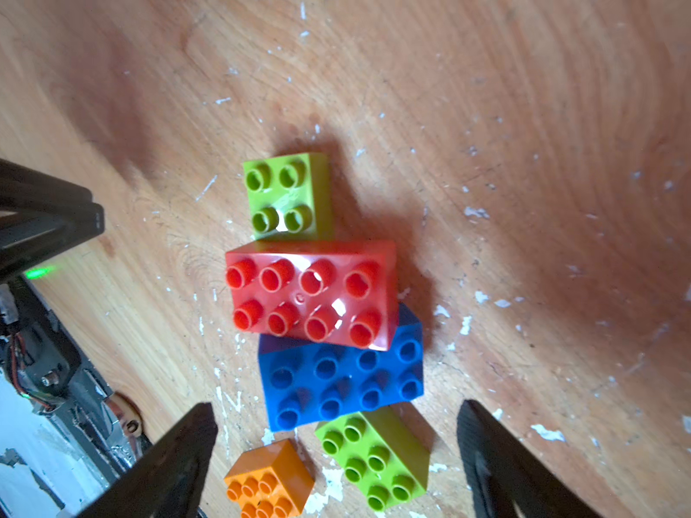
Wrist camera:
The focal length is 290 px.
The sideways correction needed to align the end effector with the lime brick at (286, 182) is 21mm to the left.
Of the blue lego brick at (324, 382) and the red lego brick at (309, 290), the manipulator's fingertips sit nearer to the blue lego brick.
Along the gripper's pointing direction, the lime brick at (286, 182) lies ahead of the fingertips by 52mm.
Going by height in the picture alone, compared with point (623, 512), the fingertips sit higher.
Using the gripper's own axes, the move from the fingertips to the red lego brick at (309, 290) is 10mm to the left, 34mm up and 20mm forward.
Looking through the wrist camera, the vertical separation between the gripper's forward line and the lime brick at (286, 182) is 60mm up.
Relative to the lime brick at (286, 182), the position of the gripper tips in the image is lower.
